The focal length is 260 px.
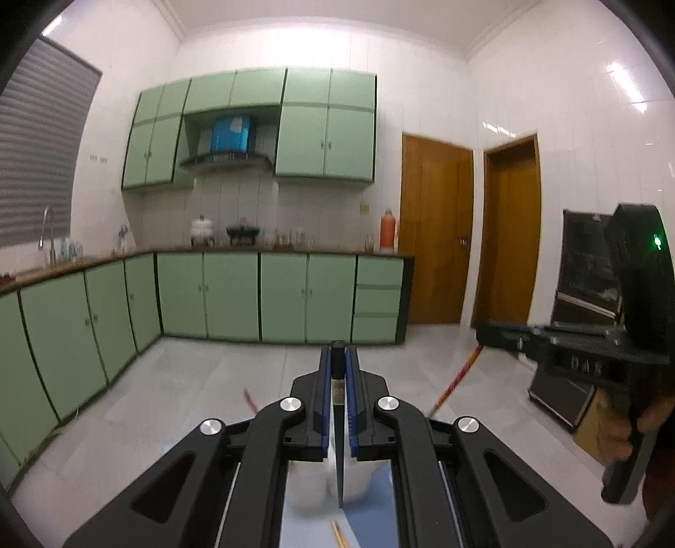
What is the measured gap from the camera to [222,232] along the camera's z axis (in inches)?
90.17

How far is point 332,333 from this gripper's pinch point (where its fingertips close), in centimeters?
196.0

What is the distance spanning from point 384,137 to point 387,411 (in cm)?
271.9

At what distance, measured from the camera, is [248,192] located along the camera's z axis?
224.9 centimetres

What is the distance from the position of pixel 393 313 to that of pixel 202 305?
5.136 feet

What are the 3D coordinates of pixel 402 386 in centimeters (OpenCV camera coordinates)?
(42.6, 64.9, 155.9)

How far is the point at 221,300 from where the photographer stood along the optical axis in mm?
1911

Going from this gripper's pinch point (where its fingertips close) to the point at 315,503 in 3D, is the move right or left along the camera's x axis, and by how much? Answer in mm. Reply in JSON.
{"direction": "left", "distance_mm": 35}

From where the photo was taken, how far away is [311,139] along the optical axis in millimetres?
1802

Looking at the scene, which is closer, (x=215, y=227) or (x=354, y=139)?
(x=354, y=139)

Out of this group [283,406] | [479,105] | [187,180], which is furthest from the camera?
[479,105]

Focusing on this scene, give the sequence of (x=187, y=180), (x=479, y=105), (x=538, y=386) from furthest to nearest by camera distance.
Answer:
(x=479, y=105) > (x=187, y=180) > (x=538, y=386)

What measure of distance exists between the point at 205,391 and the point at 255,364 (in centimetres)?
45.7

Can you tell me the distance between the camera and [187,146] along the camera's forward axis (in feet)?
6.13

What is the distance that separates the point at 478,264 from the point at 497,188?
91.7 cm

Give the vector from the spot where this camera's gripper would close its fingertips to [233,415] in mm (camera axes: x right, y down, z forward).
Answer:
(-544, 642, 1031)

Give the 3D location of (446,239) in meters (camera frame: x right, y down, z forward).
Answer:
(1.176, -0.507, 2.570)

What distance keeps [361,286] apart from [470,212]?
5.345 ft

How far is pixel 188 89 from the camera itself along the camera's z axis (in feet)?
5.05

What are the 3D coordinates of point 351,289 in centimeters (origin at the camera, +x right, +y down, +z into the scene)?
(11.1, 2.2, 199.6)

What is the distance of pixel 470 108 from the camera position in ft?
7.36

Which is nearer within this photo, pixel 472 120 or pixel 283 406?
pixel 283 406

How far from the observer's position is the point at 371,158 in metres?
1.89

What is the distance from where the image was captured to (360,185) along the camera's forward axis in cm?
214.0

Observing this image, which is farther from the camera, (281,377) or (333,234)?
(333,234)

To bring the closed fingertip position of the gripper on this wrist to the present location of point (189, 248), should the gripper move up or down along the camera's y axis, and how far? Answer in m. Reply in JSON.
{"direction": "up", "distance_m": 0.339}

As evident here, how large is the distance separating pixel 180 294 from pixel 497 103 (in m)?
3.67
